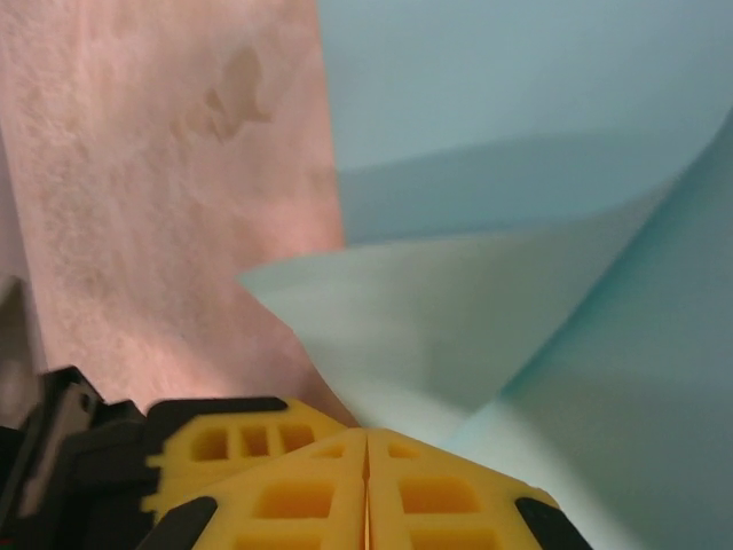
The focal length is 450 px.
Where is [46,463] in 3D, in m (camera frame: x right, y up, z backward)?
(-0.082, -0.047, -0.114)

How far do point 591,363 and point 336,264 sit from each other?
2.83 inches

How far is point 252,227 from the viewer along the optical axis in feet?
0.553

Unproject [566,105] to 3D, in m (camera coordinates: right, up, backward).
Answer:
(0.038, 0.033, -0.085)

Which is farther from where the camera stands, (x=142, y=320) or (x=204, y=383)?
(x=142, y=320)

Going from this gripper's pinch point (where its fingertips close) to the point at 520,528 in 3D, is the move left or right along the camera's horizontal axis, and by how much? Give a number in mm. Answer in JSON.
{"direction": "right", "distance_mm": 19}

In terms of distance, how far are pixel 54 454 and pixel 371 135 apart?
4.63 inches

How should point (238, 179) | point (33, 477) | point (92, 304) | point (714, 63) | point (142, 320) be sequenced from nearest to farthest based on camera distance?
point (714, 63), point (33, 477), point (238, 179), point (142, 320), point (92, 304)

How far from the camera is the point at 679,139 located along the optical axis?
7.3cm

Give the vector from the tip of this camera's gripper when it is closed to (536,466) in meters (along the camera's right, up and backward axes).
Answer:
(0.038, -0.007, -0.008)

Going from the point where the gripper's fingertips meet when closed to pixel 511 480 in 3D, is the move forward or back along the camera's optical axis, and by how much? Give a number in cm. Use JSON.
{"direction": "back", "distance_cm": 2.5}

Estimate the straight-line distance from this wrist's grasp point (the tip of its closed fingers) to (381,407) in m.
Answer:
0.038

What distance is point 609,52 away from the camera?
7.8 cm

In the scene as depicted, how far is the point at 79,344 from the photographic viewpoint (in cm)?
40.8

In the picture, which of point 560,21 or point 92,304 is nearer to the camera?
point 560,21

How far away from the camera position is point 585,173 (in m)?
0.084

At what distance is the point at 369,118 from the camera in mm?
120

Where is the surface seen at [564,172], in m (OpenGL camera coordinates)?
(0.038, 0.021, -0.087)

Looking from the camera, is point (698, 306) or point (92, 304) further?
point (92, 304)

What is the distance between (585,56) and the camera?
8.1 cm

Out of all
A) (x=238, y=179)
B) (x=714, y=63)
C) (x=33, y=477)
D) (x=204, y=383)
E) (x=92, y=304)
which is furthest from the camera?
(x=92, y=304)

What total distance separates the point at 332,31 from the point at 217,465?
11.9 cm

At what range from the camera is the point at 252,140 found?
15.9cm

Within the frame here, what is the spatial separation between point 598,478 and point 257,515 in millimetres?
70

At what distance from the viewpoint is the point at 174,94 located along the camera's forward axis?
195 mm

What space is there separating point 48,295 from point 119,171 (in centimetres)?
30.0

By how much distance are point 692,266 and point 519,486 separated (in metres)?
0.047
